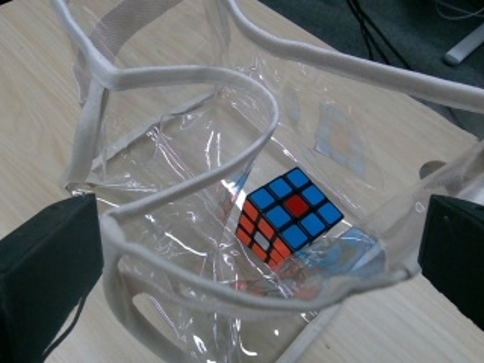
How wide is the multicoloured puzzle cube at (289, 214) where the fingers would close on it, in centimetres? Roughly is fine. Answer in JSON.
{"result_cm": 5}

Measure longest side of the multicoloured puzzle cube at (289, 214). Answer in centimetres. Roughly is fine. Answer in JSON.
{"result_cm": 8}

